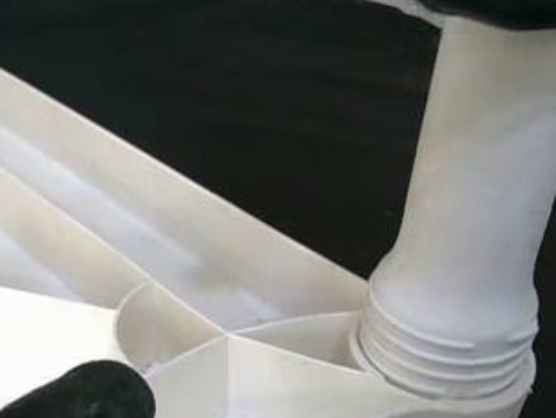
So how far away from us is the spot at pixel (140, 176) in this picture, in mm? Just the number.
362
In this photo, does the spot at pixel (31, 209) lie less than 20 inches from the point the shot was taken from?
yes
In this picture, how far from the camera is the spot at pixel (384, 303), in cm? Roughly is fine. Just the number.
23
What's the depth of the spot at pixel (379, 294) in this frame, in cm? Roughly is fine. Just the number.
23
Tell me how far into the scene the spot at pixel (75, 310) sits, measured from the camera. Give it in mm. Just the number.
247
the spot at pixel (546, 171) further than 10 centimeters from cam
yes
